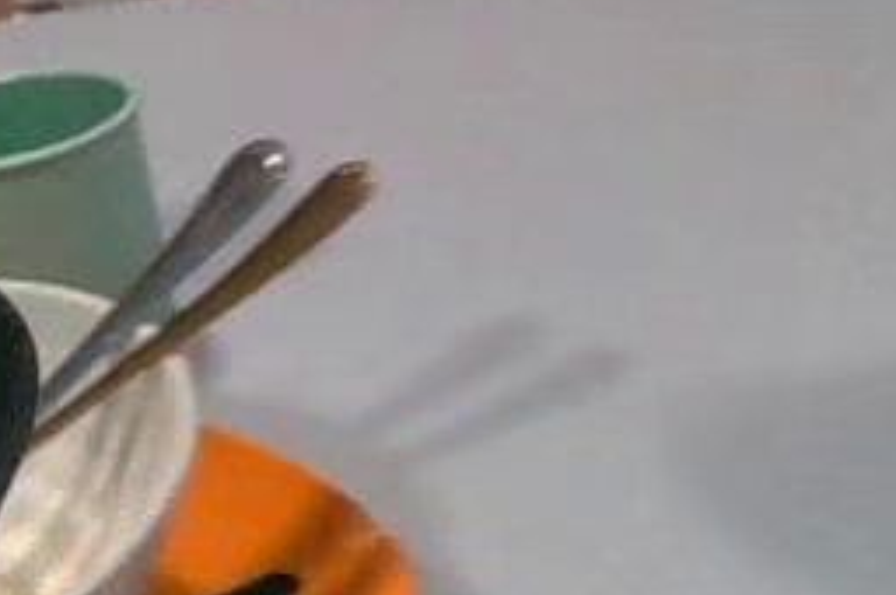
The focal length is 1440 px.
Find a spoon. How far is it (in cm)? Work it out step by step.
Location: (253, 169)
Opposite edges: (65, 398), (279, 143)
Size in the image = √((279 - 65)² + (398 - 143)²) = 333 px
Actual size ≈ 7.5 cm
Distance from the camera = focal length × actual size / size in the image = 1440 × 7.5 / 333 = 32.4 cm
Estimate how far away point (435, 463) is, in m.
0.38
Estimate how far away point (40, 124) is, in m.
0.47
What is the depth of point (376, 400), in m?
0.41
